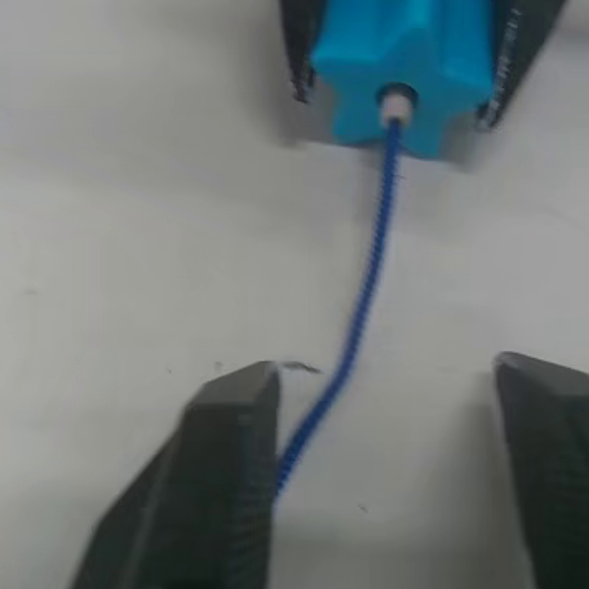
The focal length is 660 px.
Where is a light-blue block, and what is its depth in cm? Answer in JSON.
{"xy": [406, 22], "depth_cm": 11.0}
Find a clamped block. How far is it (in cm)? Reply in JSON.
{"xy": [373, 22], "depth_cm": 11.8}
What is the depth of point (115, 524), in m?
0.067
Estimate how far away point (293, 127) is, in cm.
13.9
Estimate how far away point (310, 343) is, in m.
0.113
